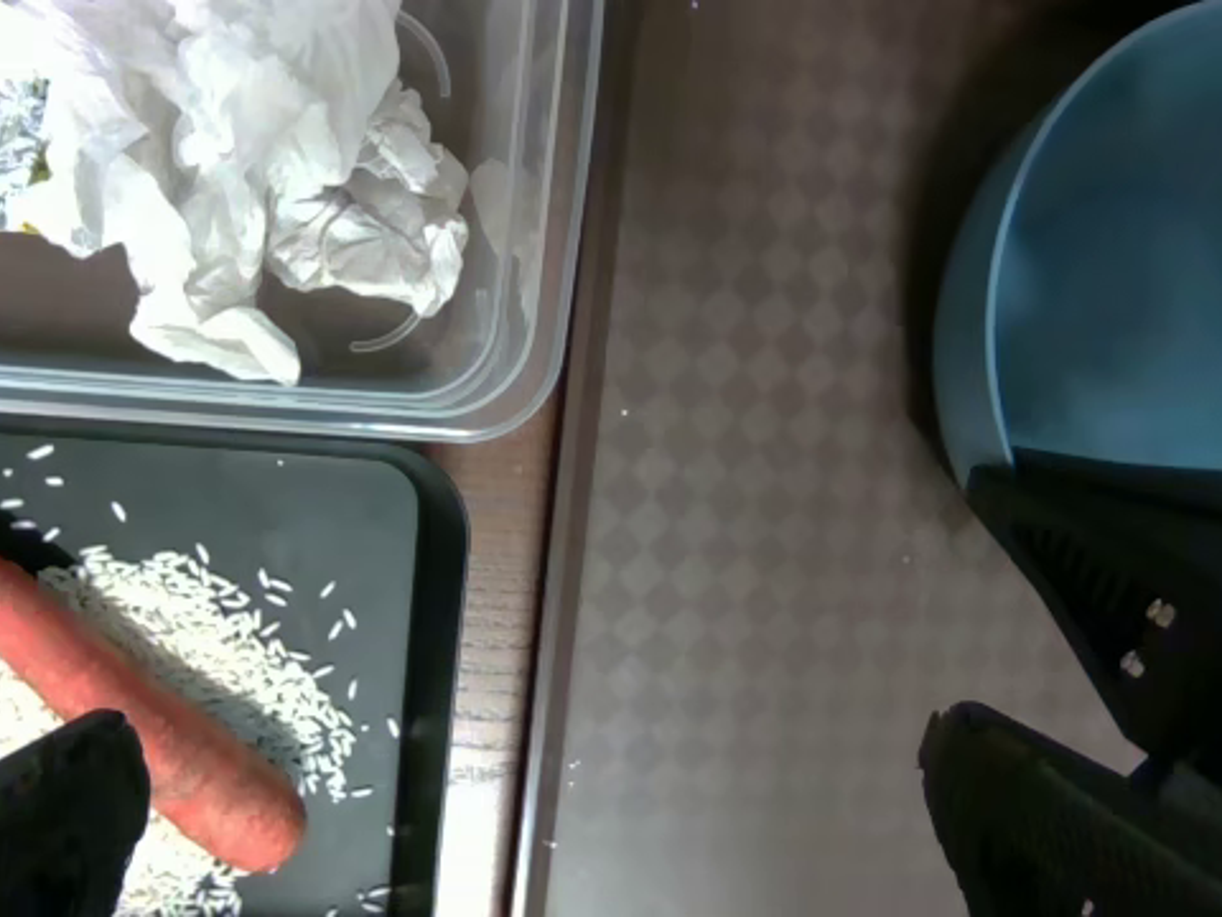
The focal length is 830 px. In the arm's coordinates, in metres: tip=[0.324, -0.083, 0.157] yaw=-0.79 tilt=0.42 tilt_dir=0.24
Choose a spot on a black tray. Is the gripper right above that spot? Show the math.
Black tray: pixel (327, 510)
Where the gripper would land: (406, 518)
Error right in the picture ≈ -0.024 m
Error up in the picture ≈ 0.003 m
Picture right, in the arm's axes = (cos(yaw), sin(yaw)) = (cos(-0.79), sin(-0.79)) = (0.704, -0.710)
Picture up, in the arm's axes = (-sin(yaw), cos(yaw)) = (0.710, 0.704)
Move = error right × picture right + error up × picture up = -0.024 × (0.704, -0.710) + 0.003 × (0.710, 0.704) = (-0.015, 0.019) m
New position = tip + move = (0.324, -0.083) + (-0.015, 0.019) = (0.309, -0.064) m
Distance to move = √((-0.015)² + 0.019²) = 0.024 m
Lined up (within 0.02 m)? 0.024 ≥ 0.02, so no
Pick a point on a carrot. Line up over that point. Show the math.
Carrot: pixel (225, 793)
Where the gripper would land: (406, 518)
Error right in the picture ≈ -0.052 m
Error up in the picture ≈ -0.071 m
Picture right, in the arm's axes = (cos(yaw), sin(yaw)) = (cos(-0.79), sin(-0.79)) = (0.704, -0.710)
Picture up, in the arm's axes = (-sin(yaw), cos(yaw)) = (0.710, 0.704)
Move = error right × picture right + error up × picture up = -0.052 × (0.704, -0.710) + (-0.071) × (0.710, 0.704) = (-0.087, -0.013) m
New position = tip + move = (0.324, -0.083) + (-0.087, -0.013) = (0.237, -0.096) m
Distance to move = √((-0.087)² + (-0.013)²) = 0.088 m
Lined up before the move (within 0.02 m)? 0.088 ≥ 0.02, so no
